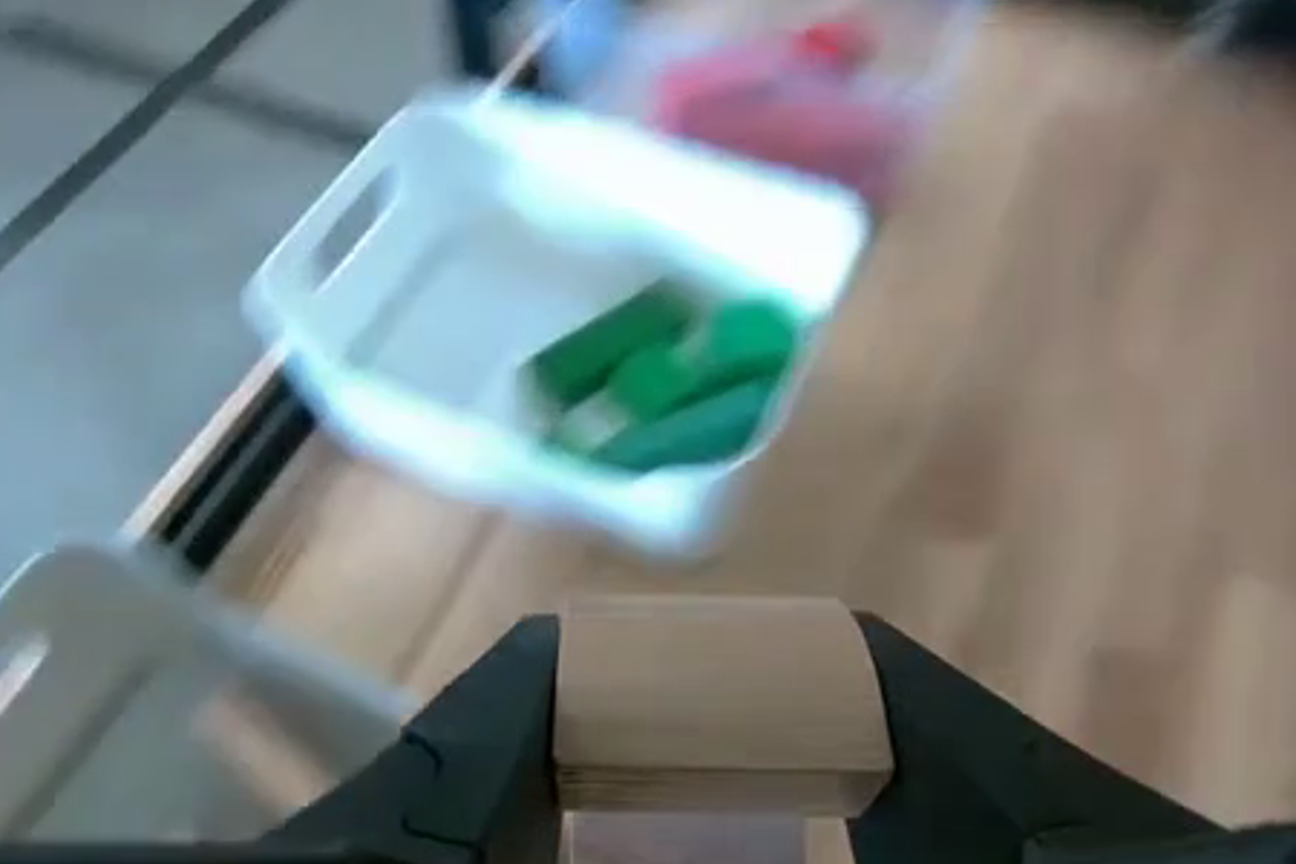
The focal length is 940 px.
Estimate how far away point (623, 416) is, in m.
0.390
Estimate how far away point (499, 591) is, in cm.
36.1
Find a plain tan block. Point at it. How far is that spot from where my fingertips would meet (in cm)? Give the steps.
Where the fingertips would meet: at (700, 667), depth ≈ 11.0 cm
Plain tan block: at (721, 732), depth ≈ 8.6 cm
Forward = object depth − fingertip depth = 8.6 − 11.0 = -2.4 cm
Right of the fingertips ≈ 0.0 cm
Down from the fingertips ≈ 0.2 cm
Distance = √(forward² + right² + down²) = √((-2.4)² + 0.0² + 0.2²) = 2.4 cm
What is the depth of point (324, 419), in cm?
40.3
